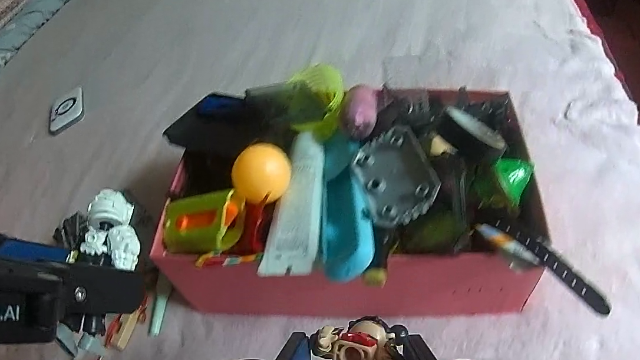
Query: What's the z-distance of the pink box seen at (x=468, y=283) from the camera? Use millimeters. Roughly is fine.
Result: about 294 millimeters
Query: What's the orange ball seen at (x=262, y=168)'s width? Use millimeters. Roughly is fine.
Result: about 39 millimeters
